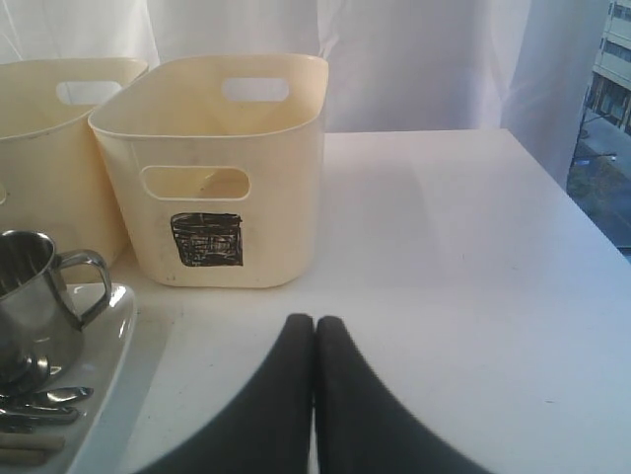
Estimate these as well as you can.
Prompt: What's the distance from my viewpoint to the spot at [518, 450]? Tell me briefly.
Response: The camera sees the spot at [518, 450] at a depth of 11.4 inches.

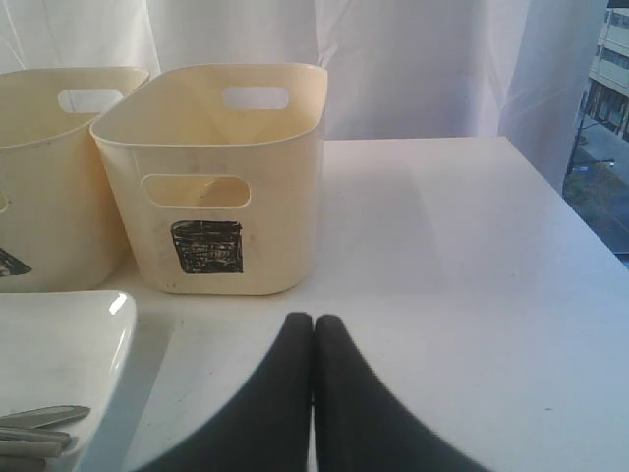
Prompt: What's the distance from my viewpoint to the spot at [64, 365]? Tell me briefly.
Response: The camera sees the spot at [64, 365] at a depth of 13.7 inches.

